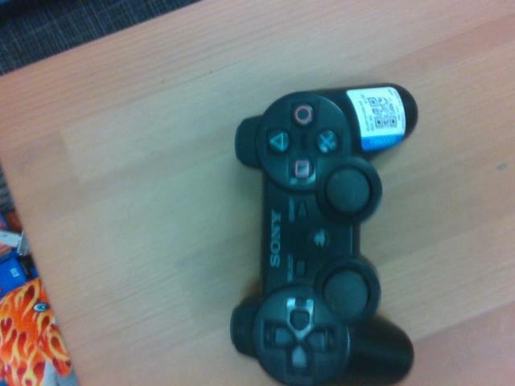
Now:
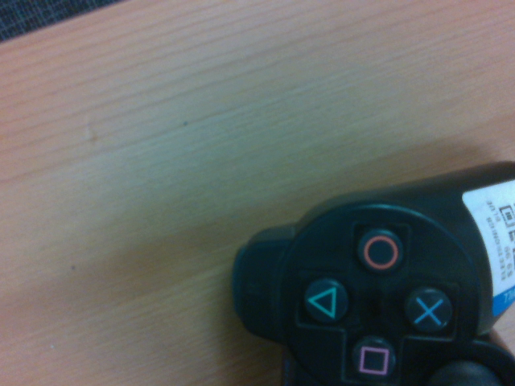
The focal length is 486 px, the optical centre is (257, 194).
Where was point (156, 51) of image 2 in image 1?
[195, 34]
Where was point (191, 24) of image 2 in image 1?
[213, 19]
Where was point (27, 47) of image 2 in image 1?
[129, 35]
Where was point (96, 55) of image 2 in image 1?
[164, 38]
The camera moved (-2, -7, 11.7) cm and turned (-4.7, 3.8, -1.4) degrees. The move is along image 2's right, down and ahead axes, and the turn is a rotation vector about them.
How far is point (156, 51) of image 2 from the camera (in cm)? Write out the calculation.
Match in image 1: (195, 34)
Lens distortion: small
Without the rotation = (195, 34) rotated by (4.7, -3.8, 1.4) degrees = (164, -15)
Disparity in y = -15 − 51 = -66 px
Pixels from centre = -15 − 194 = -209 px
Depth = (focal length × move down − pixels from centre × move ahead) / disparity = (486 × (-7) − (-209) × 11.7) / (-66) = (-3402 − (-2445.3)) / (-66) = -956.7 / (-66) = 14.5 cm
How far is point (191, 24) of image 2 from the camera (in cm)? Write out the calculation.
Match in image 1: (213, 19)
Lens distortion: small
Without the rotation = (213, 19) rotated by (4.7, -3.8, 1.4) degrees = (183, -31)
Disparity in y = -31 − 24 = -55 px
Pixels from centre = -31 − 194 = -225 px
Depth = (focal length × move down − pixels from centre × move ahead) / disparity = (486 × (-7) − (-225) × 11.7) / (-55) = (-3402 − (-2632.5)) / (-55) = -769.5 / (-55) = 14.0 cm
